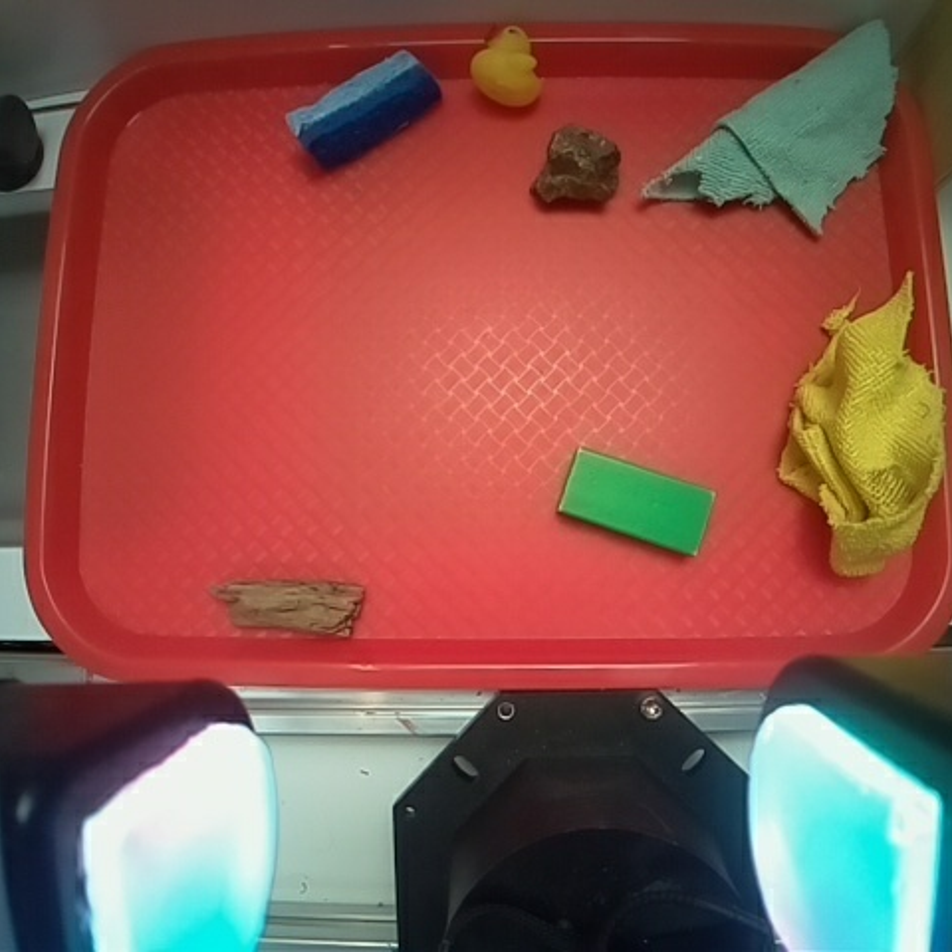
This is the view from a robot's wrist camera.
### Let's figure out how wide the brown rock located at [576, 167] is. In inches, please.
I'd put it at 1.4 inches.

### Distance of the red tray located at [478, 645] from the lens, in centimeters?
Maybe 28.8 centimeters.

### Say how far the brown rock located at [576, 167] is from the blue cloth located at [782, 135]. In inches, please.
3.7 inches or so.

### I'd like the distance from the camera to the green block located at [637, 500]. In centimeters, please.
28.4 centimeters, roughly.

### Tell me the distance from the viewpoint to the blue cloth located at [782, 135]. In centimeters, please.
28.6 centimeters.

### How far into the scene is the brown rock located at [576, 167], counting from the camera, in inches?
I'd say 11.6 inches.

